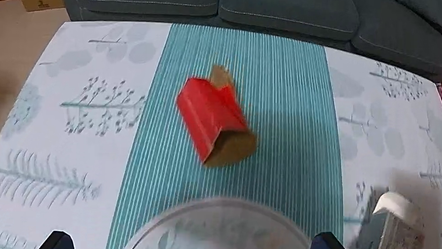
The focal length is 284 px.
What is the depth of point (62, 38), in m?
0.37
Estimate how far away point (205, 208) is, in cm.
25.8
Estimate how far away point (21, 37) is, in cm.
133.7
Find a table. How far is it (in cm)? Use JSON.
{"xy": [43, 138], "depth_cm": 29.1}
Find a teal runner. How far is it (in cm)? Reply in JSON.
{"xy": [245, 60], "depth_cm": 34.0}
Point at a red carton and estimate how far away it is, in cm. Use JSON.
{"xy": [213, 120], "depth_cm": 23.9}
